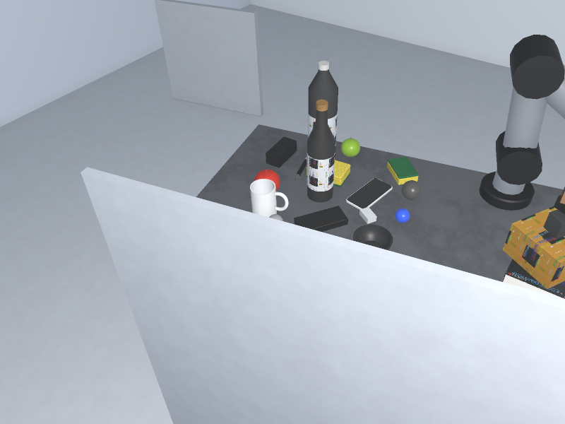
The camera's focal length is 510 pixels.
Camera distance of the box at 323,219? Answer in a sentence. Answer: The range from the camera to the box at 323,219 is 4.5 ft.
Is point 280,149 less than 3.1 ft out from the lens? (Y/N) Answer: N
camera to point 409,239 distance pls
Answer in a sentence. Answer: The camera's distance to point 409,239 comes out to 4.4 ft.
